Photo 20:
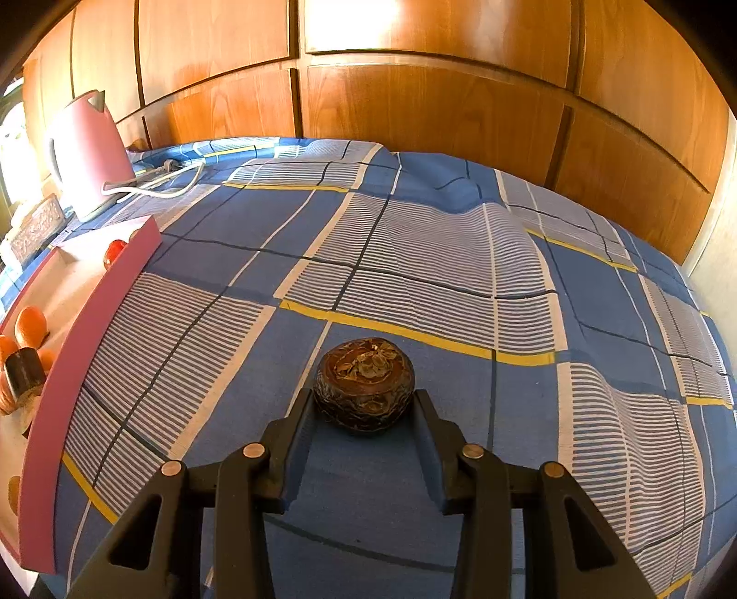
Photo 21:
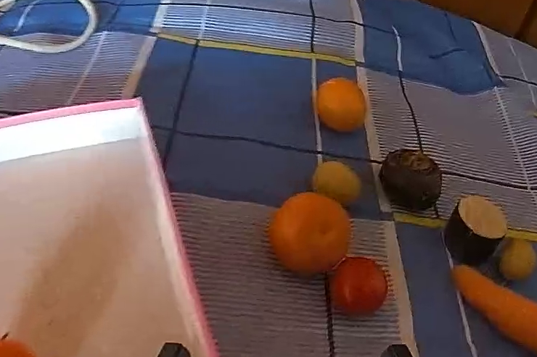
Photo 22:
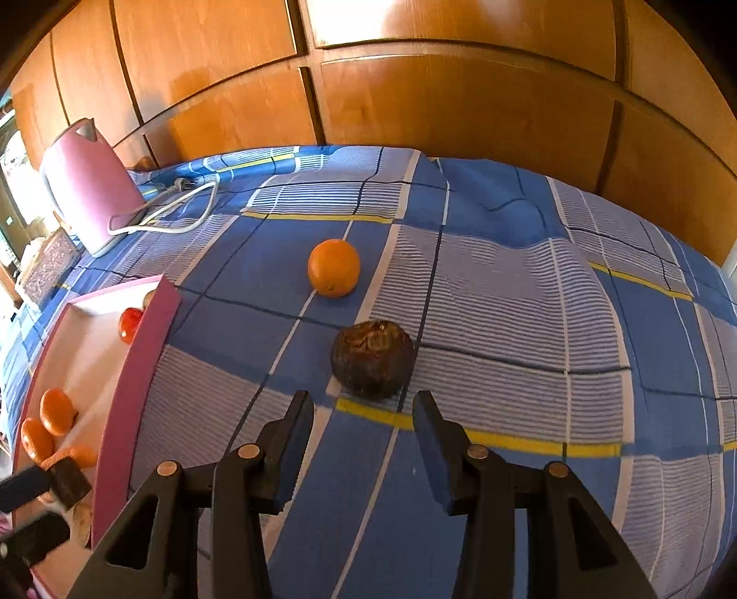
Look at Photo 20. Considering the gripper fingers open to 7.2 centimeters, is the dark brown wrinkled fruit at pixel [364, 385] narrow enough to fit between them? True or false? true
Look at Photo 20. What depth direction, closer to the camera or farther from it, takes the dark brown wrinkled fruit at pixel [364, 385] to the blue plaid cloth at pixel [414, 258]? farther
